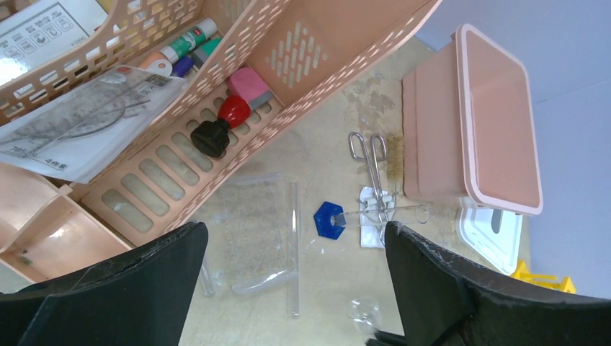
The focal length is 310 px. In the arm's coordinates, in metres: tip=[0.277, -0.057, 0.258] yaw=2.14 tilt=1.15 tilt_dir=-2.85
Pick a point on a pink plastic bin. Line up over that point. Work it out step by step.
Pink plastic bin: pixel (472, 161)
Spot straight below the gripper: (188, 241)
Gap right in the picture ≈ 0.338 m
Gap up in the picture ≈ 0.111 m
Picture right, in the arm's axes = (cos(yaw), sin(yaw)) = (cos(2.14), sin(2.14)) = (-0.539, 0.842)
Picture up, in the arm's axes = (-sin(yaw), cos(yaw)) = (-0.842, -0.539)
Move = gap right × picture right + gap up × picture up = 0.338 × (-0.539, 0.842) + 0.111 × (-0.842, -0.539) = (-0.276, 0.225) m
Goal = tip + move = (0.277, -0.057) + (-0.276, 0.225) = (0.001, 0.168) m
Length of the move = √((-0.276)² + 0.225²) = 0.356 m
Lined up before the move (within 0.02 m)? 0.356 ≥ 0.02, so no
